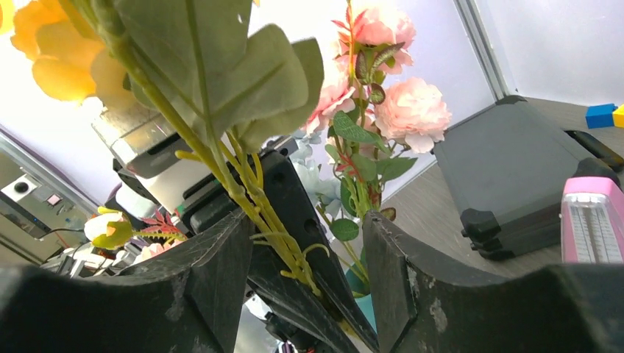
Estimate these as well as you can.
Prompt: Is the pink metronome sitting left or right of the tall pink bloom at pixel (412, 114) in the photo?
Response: Right

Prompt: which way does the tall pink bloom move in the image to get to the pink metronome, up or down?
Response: Down

